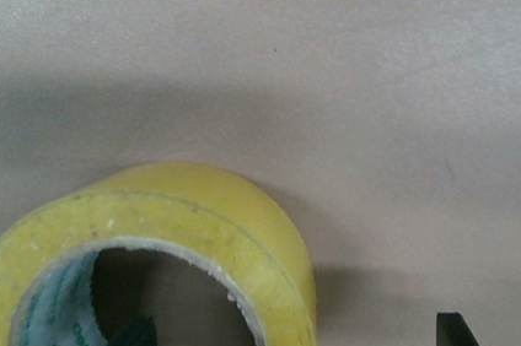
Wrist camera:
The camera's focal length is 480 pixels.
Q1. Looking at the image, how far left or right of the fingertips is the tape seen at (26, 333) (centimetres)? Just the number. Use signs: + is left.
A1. 7.7

